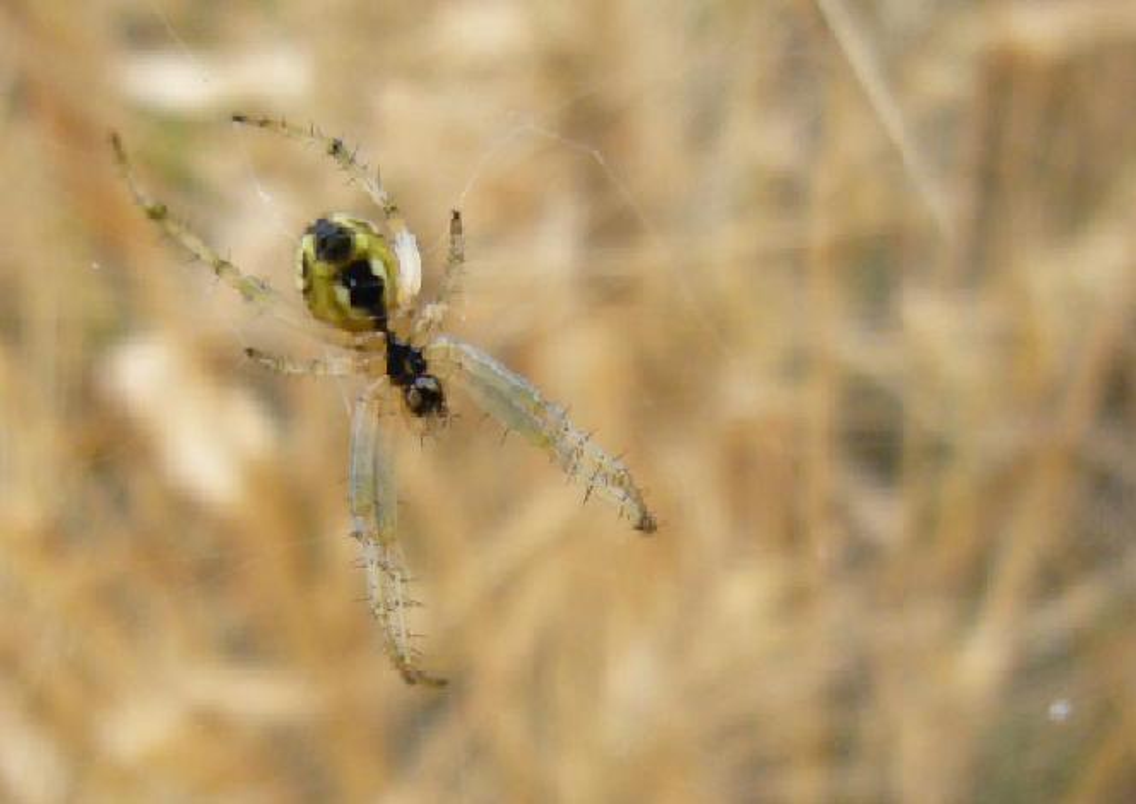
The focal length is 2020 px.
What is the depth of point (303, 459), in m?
0.077
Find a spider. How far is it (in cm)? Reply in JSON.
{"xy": [394, 366], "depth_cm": 5.9}
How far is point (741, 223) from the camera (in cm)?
7.7
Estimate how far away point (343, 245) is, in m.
0.053
